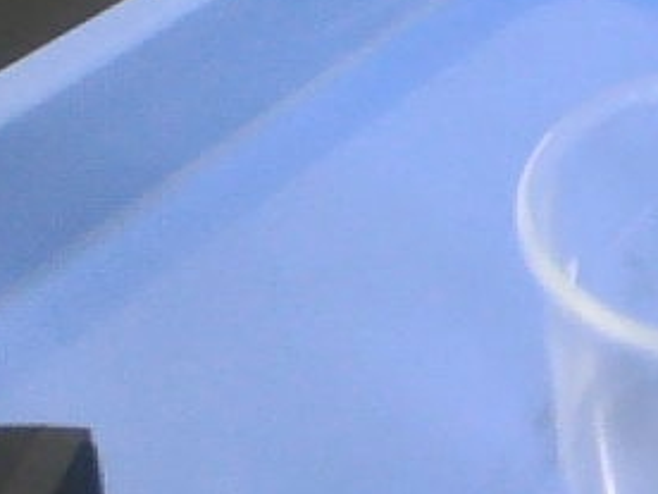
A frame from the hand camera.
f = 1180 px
Input: How far back from the lens is point (x=261, y=421)?
Output: Around 20.7 cm.
Input: Give the depth of point (x=451, y=414) relative to the camera.
Output: Maybe 20.0 cm.
Input: Has point (x=44, y=29) got more than 60 cm of space between it and the camera? (yes/no)
Output: No
Input: Give me the depth of point (x=427, y=466).
Output: I'd estimate 19.4 cm.
